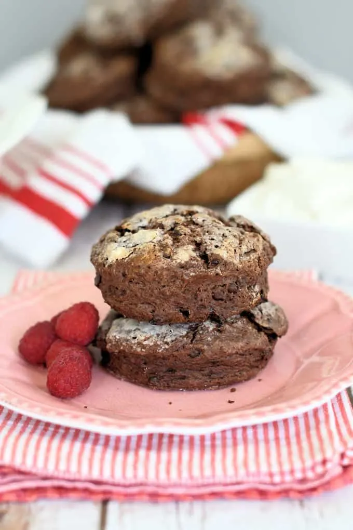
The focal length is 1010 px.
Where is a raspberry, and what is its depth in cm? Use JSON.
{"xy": [69, 374], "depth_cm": 40.0}
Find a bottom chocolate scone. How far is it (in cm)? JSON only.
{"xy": [191, 349], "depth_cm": 41.0}
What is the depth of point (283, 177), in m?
0.61
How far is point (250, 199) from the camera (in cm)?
58.5
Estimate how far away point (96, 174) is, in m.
0.61
